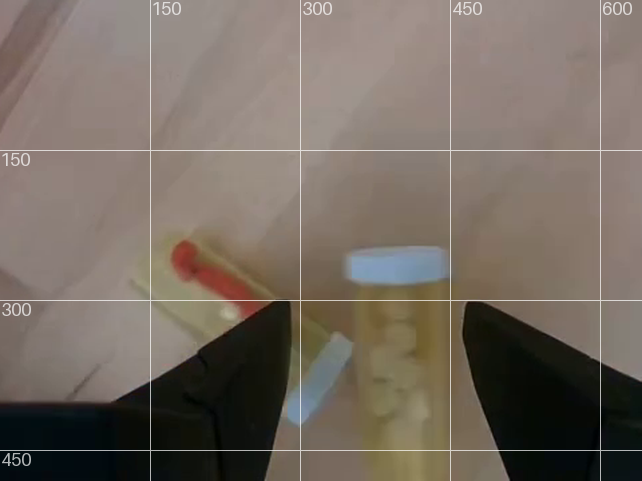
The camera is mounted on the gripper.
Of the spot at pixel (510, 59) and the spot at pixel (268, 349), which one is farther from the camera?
The spot at pixel (510, 59).

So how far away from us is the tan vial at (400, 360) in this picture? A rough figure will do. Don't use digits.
Fourteen centimetres.

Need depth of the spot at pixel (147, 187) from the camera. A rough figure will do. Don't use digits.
Fifteen centimetres.

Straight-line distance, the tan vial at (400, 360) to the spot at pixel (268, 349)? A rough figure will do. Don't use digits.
Seven centimetres.

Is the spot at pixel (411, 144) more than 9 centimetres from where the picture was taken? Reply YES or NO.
YES.

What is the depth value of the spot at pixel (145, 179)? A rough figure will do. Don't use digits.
Fifteen centimetres.

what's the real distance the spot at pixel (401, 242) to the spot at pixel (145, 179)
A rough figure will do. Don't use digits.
Nine centimetres.

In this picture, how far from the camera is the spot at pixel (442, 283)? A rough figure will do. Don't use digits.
Fifteen centimetres.

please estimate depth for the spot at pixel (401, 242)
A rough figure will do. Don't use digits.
Fifteen centimetres.

